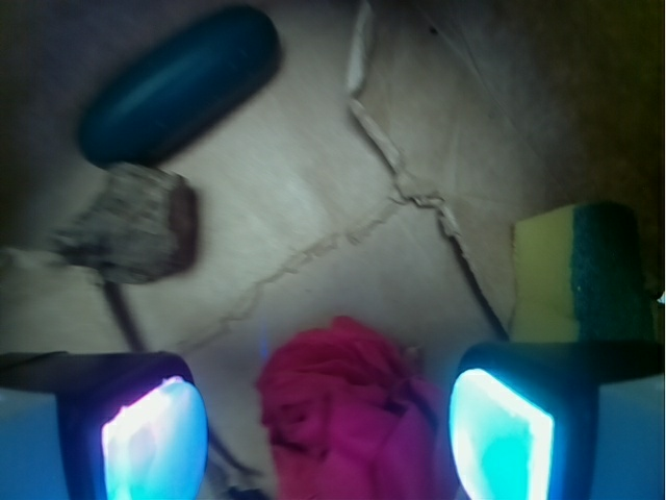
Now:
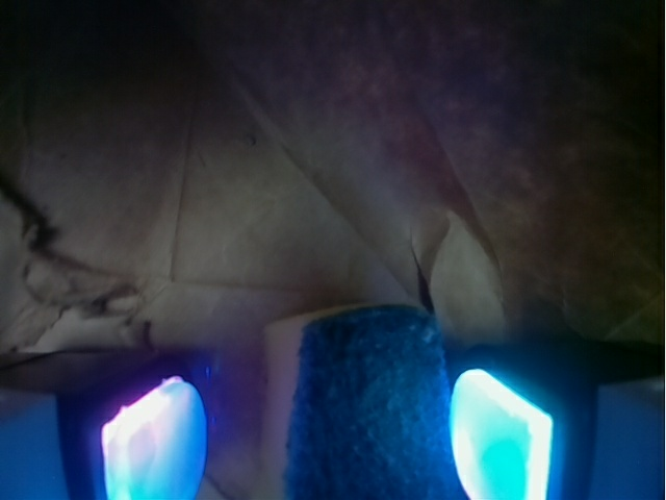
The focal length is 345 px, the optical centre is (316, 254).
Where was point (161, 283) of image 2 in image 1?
[449, 194]
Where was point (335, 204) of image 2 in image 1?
[541, 155]
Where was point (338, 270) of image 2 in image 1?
[542, 195]
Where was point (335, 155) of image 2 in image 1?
[543, 125]
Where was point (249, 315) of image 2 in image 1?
[494, 216]
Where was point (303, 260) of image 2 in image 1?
[523, 188]
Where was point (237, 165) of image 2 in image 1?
[487, 129]
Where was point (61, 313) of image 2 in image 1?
[398, 206]
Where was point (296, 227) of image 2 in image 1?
[519, 168]
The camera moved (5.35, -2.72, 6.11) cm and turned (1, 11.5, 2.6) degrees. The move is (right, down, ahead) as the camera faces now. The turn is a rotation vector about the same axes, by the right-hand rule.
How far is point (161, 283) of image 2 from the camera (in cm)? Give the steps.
In image 1: (449, 194)
Lens distortion: small
Corrected for the turn = (449, 194) rotated by (-1, -11.5, -2.6) degrees = (371, 199)
Shift in x = 371 - 161 = 210 px
Pixels from centre = 371 - 316 = 55 px
Depth = (focal length * move right - pixels from centre * move ahead) / shift = (345 * 5.35 - 55 * 6.11) / 210 = (1845.75 - 336.05) / 210 = 1509.7 / 210 = 7.2 cm
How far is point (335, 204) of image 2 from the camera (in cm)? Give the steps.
In image 1: (541, 155)
Lens distortion: too large to triangulate
Estimated depth ≈ 8.2 cm
